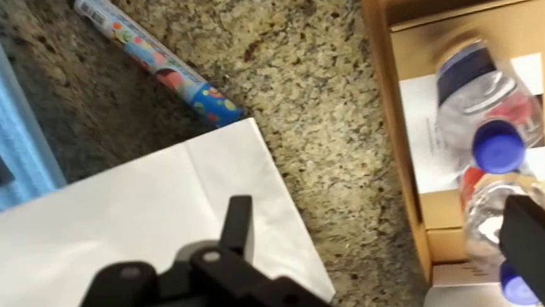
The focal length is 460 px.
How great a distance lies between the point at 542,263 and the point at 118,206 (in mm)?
257

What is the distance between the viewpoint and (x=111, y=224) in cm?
30.1

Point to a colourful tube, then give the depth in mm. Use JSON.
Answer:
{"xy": [160, 58], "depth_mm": 533}

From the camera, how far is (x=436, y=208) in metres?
0.49

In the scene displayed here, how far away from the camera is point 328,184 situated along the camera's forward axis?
56.0 cm

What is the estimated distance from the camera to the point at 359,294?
0.61 m

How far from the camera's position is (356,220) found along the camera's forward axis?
1.859 ft

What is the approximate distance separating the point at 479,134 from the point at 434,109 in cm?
17.4

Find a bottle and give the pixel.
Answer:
[499,212]

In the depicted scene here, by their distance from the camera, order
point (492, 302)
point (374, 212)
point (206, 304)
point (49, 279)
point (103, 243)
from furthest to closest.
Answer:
point (374, 212) > point (492, 302) > point (103, 243) > point (49, 279) > point (206, 304)

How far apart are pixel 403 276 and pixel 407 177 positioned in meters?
0.15

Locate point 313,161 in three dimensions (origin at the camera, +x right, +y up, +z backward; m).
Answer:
(0.050, -0.009, -0.555)

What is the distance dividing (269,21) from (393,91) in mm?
155

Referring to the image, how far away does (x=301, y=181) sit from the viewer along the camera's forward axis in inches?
22.47

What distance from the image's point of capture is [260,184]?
490 millimetres

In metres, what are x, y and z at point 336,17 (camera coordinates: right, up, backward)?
(0.067, 0.141, -0.482)

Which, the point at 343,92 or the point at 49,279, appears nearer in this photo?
the point at 49,279

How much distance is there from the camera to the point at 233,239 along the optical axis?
12.8 cm

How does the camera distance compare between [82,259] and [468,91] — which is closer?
[82,259]
